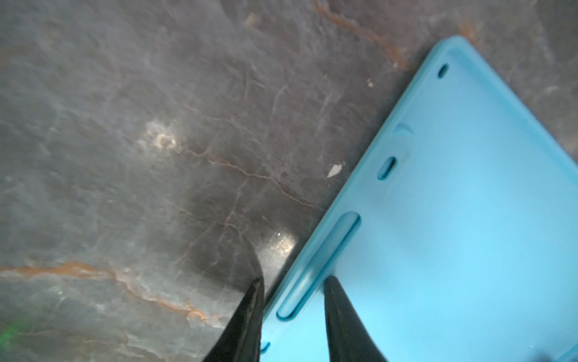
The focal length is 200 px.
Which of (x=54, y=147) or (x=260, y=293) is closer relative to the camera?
(x=54, y=147)

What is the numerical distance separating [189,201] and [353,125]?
2.55 inches

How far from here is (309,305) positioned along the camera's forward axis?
100 mm

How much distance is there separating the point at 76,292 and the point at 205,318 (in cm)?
5.2

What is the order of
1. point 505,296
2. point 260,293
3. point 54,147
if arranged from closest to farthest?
point 54,147, point 260,293, point 505,296

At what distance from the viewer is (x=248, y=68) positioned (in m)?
0.06

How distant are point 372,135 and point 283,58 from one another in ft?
0.13

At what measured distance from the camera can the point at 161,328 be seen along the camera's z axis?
94mm

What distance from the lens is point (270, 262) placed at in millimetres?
89

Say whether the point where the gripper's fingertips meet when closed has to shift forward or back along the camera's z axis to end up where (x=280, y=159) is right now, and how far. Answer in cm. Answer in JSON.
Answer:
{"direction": "back", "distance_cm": 2.2}

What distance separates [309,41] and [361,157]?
0.04 meters

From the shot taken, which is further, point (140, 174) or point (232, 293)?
point (232, 293)

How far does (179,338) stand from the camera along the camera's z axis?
3.84 inches

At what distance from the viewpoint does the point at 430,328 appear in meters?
0.12

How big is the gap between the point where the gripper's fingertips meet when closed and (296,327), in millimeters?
25

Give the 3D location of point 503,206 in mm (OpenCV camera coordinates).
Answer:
(98, 13, 93)

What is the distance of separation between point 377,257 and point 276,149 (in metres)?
0.07

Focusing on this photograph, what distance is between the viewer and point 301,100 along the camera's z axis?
67mm

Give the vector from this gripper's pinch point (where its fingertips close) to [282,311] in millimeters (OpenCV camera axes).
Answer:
(-4, 11, 3)

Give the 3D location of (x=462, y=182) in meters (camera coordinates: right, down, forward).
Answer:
(0.073, 0.002, 0.086)

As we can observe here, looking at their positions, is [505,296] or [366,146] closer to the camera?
[366,146]

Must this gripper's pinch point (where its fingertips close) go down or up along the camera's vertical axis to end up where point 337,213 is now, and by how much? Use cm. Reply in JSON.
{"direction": "up", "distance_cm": 3.7}

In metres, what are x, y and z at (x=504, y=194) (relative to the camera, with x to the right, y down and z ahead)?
(0.097, 0.008, 0.091)

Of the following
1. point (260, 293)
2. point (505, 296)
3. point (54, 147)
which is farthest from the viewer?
point (505, 296)

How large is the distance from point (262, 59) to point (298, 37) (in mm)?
12

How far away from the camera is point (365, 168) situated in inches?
3.00

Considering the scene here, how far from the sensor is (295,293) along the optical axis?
95 millimetres
